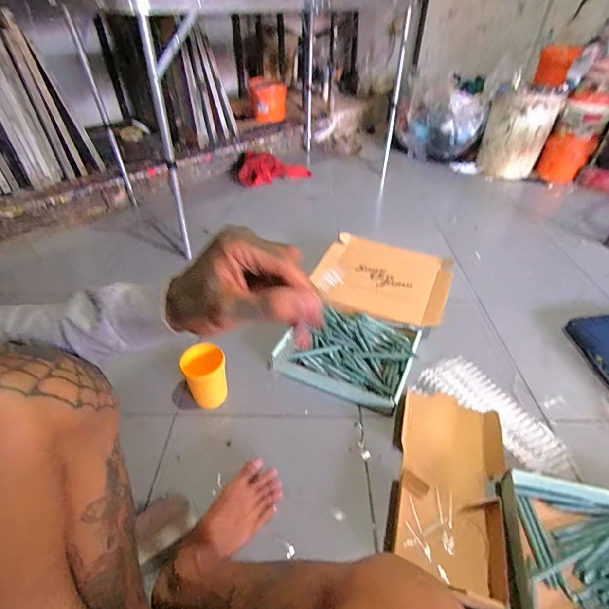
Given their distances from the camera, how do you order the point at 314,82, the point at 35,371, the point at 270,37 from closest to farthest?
the point at 35,371 → the point at 270,37 → the point at 314,82

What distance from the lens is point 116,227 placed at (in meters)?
1.280

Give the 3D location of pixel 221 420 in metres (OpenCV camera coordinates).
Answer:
(-0.176, 0.248, 0.748)

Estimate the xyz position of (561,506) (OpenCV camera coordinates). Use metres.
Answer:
(0.449, 0.353, 0.614)

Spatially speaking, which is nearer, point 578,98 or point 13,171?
point 13,171

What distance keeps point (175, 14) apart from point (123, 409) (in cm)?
90.2

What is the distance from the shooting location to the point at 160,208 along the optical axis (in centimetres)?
131.3

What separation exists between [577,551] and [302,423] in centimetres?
50.0

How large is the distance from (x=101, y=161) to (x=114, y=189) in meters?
0.157

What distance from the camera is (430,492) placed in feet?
2.112

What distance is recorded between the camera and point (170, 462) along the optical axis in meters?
0.693

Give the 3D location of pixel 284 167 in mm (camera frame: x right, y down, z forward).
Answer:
(-91, -634, 1628)

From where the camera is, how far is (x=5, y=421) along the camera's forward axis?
0.233 metres

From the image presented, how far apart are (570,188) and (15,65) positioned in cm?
208.9

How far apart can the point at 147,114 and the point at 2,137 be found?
75.5cm

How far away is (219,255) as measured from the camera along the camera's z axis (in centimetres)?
25.8

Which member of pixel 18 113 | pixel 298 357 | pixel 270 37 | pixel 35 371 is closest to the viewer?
pixel 35 371

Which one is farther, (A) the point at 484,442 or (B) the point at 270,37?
(B) the point at 270,37

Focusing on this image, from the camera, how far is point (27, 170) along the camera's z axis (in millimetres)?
1226

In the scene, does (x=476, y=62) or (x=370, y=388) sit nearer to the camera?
(x=370, y=388)

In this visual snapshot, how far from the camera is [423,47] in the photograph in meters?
1.984

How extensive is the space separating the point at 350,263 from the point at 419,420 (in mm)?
483

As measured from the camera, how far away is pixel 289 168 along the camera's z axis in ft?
5.353
